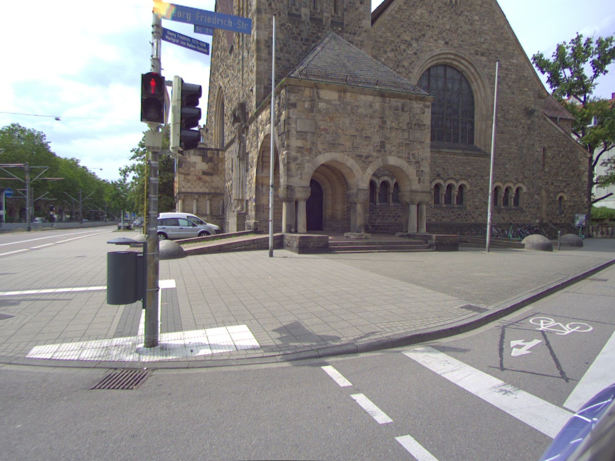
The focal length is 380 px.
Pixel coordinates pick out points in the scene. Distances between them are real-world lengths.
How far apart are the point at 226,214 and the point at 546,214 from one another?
83.9 ft

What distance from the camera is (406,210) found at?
1829 centimetres

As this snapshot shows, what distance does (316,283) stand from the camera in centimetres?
821

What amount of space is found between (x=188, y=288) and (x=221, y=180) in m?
23.1

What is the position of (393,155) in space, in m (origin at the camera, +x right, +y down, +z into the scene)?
(3.74, -3.19, 17.13)

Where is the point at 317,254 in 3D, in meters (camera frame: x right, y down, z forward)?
(0.34, 0.81, 13.39)

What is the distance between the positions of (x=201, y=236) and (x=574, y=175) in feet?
101

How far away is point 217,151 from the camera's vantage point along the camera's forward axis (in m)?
29.7

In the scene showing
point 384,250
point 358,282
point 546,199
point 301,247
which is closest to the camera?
point 358,282

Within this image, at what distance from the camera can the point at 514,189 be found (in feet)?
96.9

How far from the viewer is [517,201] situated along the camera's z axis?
2973cm

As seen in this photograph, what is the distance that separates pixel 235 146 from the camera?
23192 millimetres

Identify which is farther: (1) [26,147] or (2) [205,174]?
(1) [26,147]

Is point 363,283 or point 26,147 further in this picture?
point 26,147

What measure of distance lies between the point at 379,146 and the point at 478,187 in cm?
1446

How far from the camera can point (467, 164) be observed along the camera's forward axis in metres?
27.7

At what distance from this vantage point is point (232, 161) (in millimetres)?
23900

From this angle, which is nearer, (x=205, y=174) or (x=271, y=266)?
(x=271, y=266)

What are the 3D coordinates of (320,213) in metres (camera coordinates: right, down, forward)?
(0.73, -0.98, 22.81)

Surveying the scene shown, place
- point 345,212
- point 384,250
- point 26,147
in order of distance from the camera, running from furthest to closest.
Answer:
point 26,147
point 345,212
point 384,250

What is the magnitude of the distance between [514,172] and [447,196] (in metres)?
5.83

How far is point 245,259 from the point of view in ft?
39.6

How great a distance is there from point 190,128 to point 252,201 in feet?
54.7
